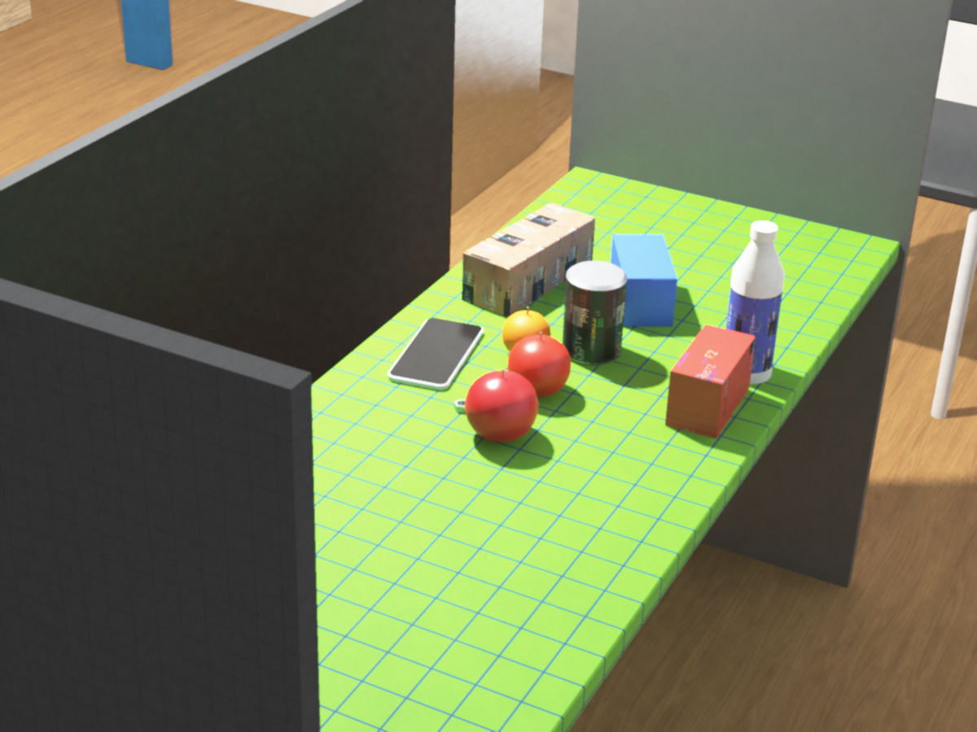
Prompt: Report the point-to-point distance between the phone seen at (435,354) and the can seen at (594,312).
Response: Measured point to point, the phone seen at (435,354) and the can seen at (594,312) are 0.20 meters apart.

Prompt: Looking at this photo, what's the depth of the bottle seen at (758,297)?
Response: The bottle seen at (758,297) has a depth from the camera of 1.98 meters.

Prompt: Give me the depth of the phone seen at (435,354).
Response: The z-distance from the camera to the phone seen at (435,354) is 2.07 meters.

Prompt: how far the box seen at (710,381) from the point at (415,80)
Response: Taking depth into account, the box seen at (710,381) and the point at (415,80) are 0.84 meters apart.

Prompt: Camera-to-can seen at (594,312) range?
Response: The camera depth at the can seen at (594,312) is 2.03 meters.

Prompt: Work out how far the box seen at (710,381) is from the camera's viewpoint.
Response: The photo places the box seen at (710,381) at a depth of 1.90 meters.

